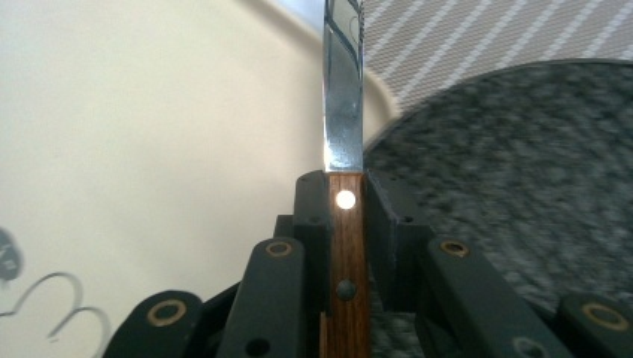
> For this photo, is the knife blade at (344, 90) or the spot at (190, 114) closer to the camera?
The knife blade at (344, 90).
> Is the camera more than 6.5 cm away from the spot at (463, 175)?
Yes.
> From the camera, how far is the spot at (282, 133) in centimetres?
15.6 cm.
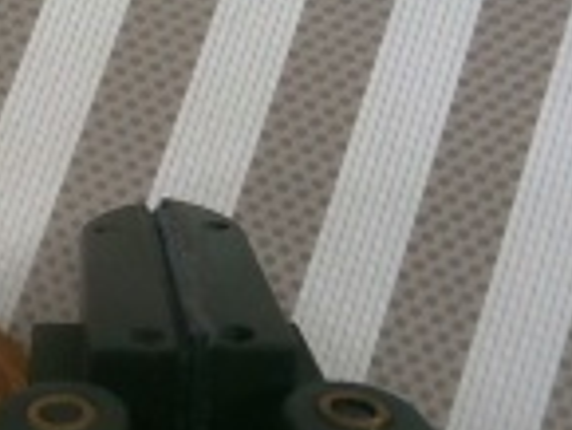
> Is the camera more than 20 cm away from the spot at (522, 325)?
No.
> From the camera, how far is the spot at (538, 309) in centimetres?
12.3 cm.
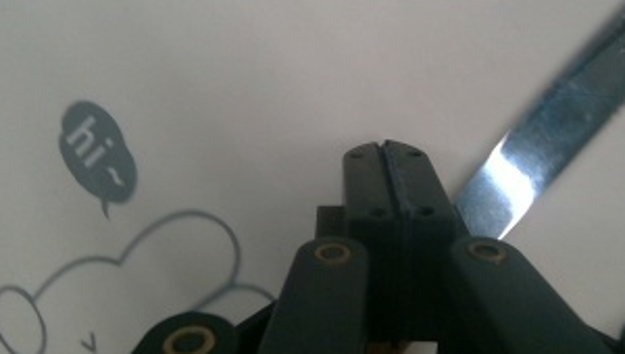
> Is the camera more than 5.5 cm away from the spot at (232, 5)?
Yes.
> From the camera, how far is the serrated blade at (586, 96) in centimetres?
10.5 cm.
